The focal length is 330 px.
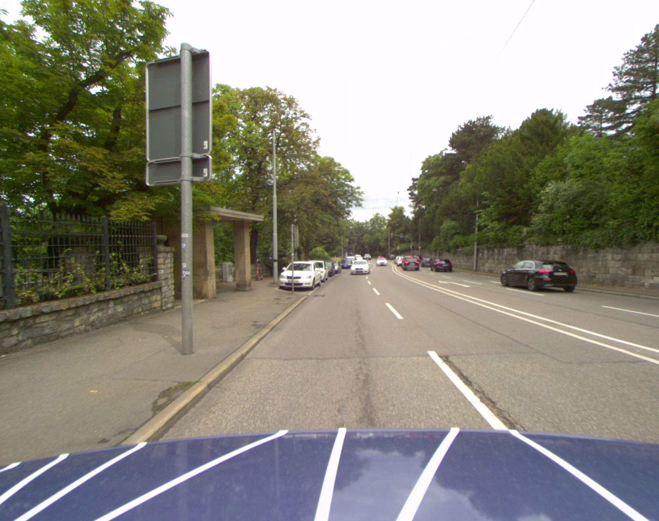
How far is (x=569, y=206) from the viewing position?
17.0 m

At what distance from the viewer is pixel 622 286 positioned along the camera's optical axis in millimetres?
14195

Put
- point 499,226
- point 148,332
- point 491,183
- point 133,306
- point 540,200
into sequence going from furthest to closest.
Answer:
point 491,183 → point 499,226 → point 540,200 → point 133,306 → point 148,332

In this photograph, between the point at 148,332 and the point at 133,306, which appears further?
the point at 133,306

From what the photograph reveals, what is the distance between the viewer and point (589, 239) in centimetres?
1619

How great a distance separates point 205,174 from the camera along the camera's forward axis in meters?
5.23

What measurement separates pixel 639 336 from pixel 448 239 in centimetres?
3904

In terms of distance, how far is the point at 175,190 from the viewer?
206 inches

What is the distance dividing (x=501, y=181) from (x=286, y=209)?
16356mm

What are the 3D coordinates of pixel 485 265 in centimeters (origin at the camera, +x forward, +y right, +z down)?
(3040, 1456, 47)

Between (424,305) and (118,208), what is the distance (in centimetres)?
1054

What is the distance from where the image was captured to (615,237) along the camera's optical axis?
47.8 ft

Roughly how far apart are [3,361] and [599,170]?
24518mm

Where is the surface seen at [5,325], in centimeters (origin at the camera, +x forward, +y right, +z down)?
(493, -458, 92)

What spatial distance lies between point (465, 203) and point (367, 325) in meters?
28.9

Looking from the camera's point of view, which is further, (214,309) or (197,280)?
(197,280)

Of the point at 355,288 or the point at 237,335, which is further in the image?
the point at 355,288

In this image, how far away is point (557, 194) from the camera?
17.9m

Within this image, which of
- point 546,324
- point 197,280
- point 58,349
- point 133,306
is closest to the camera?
point 58,349

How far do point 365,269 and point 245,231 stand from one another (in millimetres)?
21045

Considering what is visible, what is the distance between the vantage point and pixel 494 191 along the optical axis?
26.6 metres

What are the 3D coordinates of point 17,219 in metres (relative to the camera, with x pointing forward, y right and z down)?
(8.87, -7.95, -1.04)

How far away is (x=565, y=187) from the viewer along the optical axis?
63.5 ft
